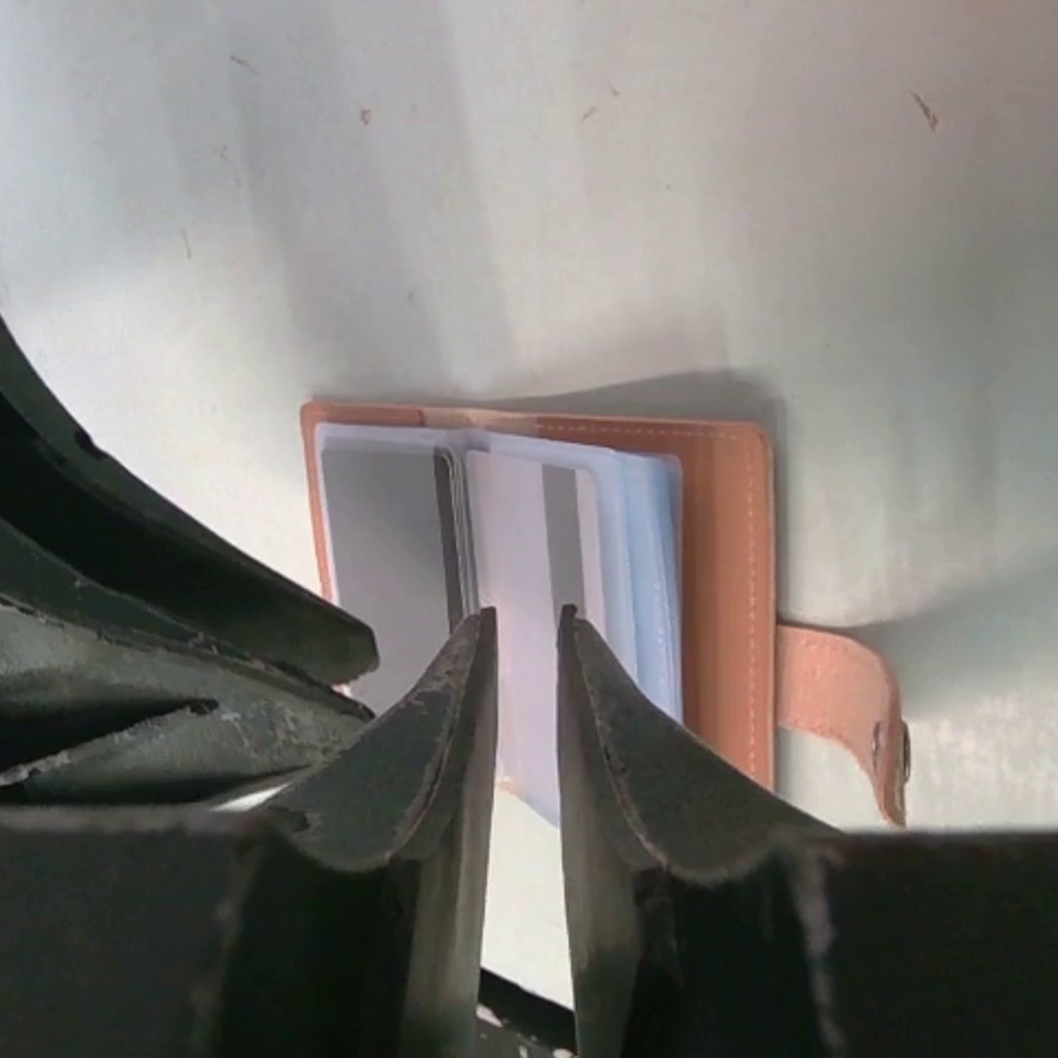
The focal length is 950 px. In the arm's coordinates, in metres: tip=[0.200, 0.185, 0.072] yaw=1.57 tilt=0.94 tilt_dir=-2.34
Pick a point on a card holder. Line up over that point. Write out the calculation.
Card holder: at (770, 673)
Going straight down, the gripper lands at: (738, 552)
Error right in the image ≈ 0.010 m
Error up in the image ≈ -0.023 m
Image right, in the arm's axes = (cos(yaw), sin(yaw)) = (cos(1.57), sin(1.57)) = (0.001, 1.000)
Image up, in the arm's axes = (-sin(yaw), cos(yaw)) = (-1.000, 0.001)
Move = error right × image right + error up × image up = 0.010 × (0.001, 1.000) + (-0.023) × (-1.000, 0.001) = (0.023, 0.010) m
Target = tip + move = (0.200, 0.185) + (0.023, 0.010) = (0.223, 0.195) m
Length of the move = √(0.023² + 0.010²) = 0.025 m
Lined up already (within 0.02 m)? 0.025 ≥ 0.02, so no
